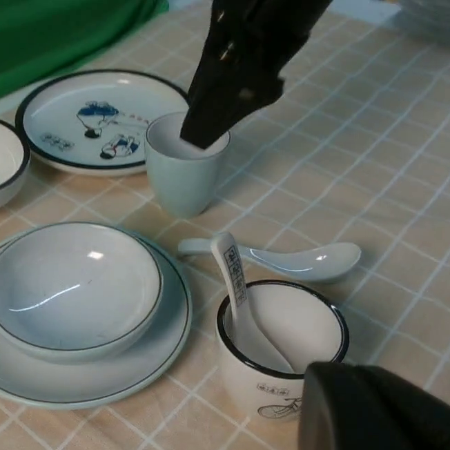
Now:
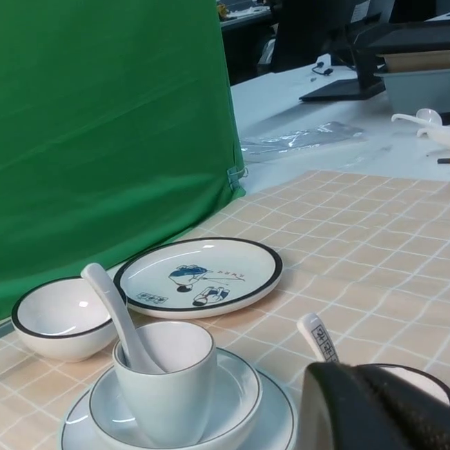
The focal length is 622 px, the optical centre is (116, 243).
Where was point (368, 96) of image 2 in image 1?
out of view
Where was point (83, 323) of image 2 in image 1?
out of view
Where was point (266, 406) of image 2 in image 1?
[164, 298]
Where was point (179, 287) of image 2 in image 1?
[87, 131]
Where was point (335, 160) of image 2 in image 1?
out of view
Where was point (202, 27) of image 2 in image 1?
out of view
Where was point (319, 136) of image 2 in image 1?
out of view
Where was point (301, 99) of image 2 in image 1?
out of view
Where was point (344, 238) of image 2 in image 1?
hidden
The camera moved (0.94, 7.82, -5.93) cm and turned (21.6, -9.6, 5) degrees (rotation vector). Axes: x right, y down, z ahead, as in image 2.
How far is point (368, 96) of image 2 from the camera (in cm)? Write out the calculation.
Same point in image 1: out of view, so can't triangulate
Estimated depth ~ 146.9 cm
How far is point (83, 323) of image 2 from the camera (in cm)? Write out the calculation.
Same point in image 1: out of view, so can't triangulate
Estimated depth ~ 63.7 cm
